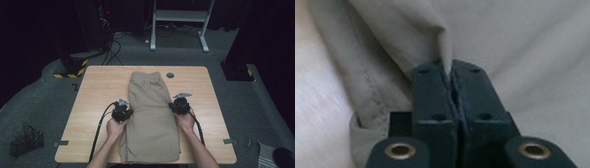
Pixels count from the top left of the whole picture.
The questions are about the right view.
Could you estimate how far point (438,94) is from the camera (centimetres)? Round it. 9
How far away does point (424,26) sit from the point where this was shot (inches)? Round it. 4
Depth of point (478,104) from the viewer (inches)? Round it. 3
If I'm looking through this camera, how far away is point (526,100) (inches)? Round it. 4
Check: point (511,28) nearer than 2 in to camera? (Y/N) N
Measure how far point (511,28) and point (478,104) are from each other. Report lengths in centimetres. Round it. 5
